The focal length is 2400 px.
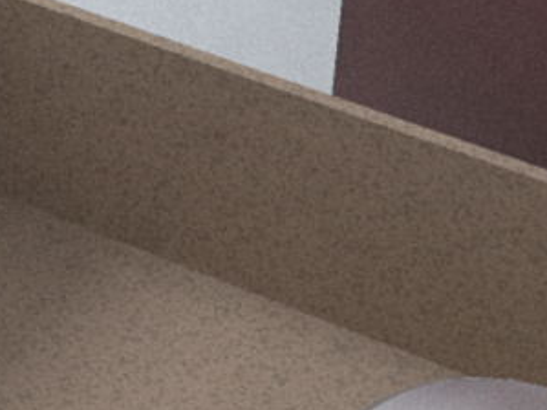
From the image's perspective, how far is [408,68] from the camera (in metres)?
0.684

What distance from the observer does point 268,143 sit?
2.101ft

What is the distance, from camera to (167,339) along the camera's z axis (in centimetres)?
65.6

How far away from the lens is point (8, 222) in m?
0.690

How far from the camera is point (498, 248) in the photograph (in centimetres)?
62.4

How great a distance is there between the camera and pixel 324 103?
62.4cm

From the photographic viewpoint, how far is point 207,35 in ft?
2.550
